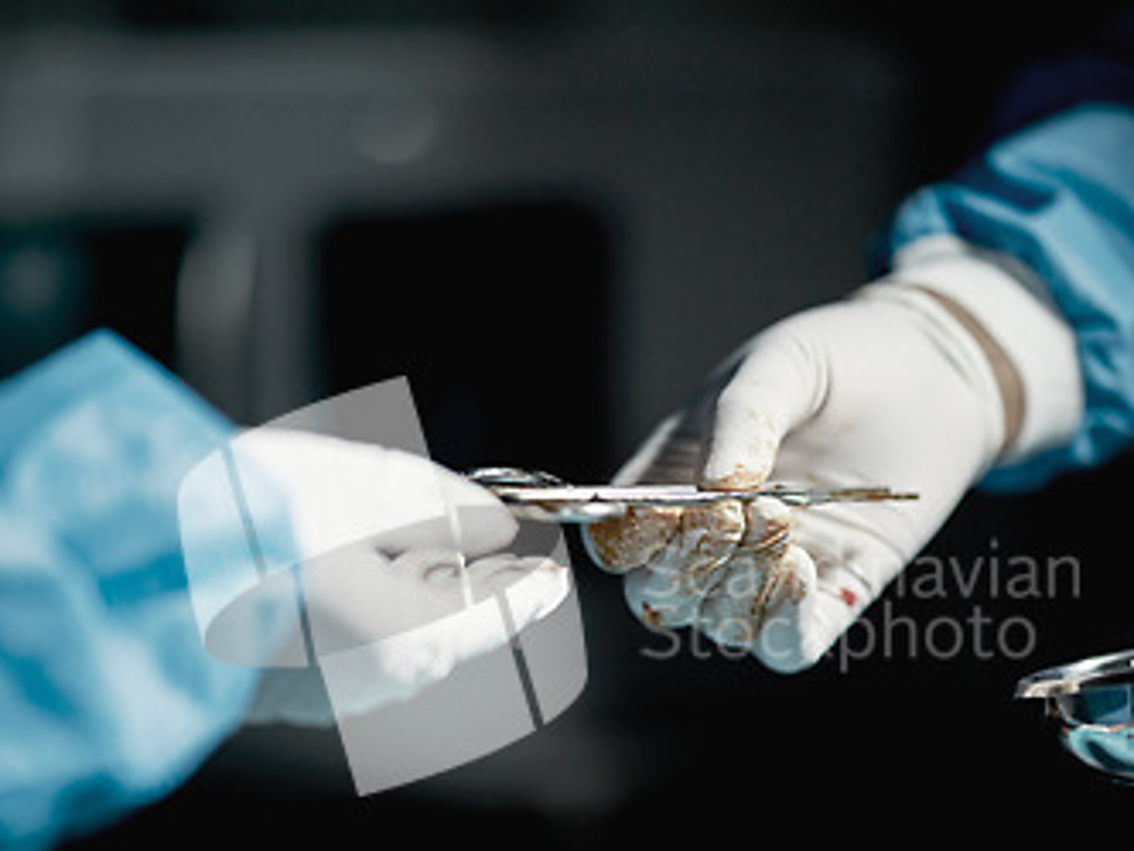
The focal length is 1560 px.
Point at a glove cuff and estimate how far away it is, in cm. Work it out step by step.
Position in the image: (1005, 336)
Opposite edges: (937, 237), (1070, 439)
Size in the image = √((1070 − 937)² + (439 − 237)²) = 242 px
True size ≈ 9.2 cm
Depth = focal length × true size ÷ size in the image = 1560 × 9.2 ÷ 242 = 59.3 cm
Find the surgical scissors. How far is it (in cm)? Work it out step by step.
Position in the image: (650, 497)
Opposite edges: (469, 476), (913, 497)
Size in the image = √((913 − 469)² + (497 − 476)²) = 444 px
True size ≈ 12.5 cm
Depth = focal length × true size ÷ size in the image = 1560 × 12.5 ÷ 444 = 43.9 cm
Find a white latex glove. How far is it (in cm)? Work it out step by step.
Position in the image: (841, 432)
Opposite edges: (637, 613), (1036, 299)
Size in the image = √((1036 − 637)² + (613 − 299)²) = 508 px
True size ≈ 17.8 cm
Depth = focal length × true size ÷ size in the image = 1560 × 17.8 ÷ 508 = 54.7 cm
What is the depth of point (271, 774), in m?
0.690
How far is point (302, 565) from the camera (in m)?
0.453
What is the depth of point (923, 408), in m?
0.564
